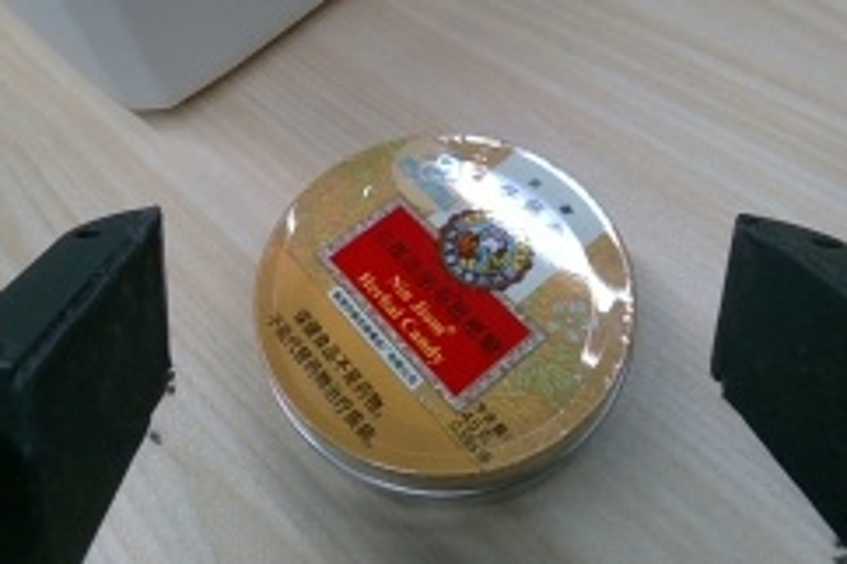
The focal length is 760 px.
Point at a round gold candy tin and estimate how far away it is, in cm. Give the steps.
Position in the image: (446, 292)
Edge pixels: (257, 317), (631, 317)
Size in pixels = 631 - 257 = 374 px
Physical size ~ 6.8 cm
Depth = focal length * physical size / size in pixels = 760 * 6.8 / 374 = 13.8 cm
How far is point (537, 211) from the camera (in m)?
0.149
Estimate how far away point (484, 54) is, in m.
0.203
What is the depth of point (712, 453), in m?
0.143
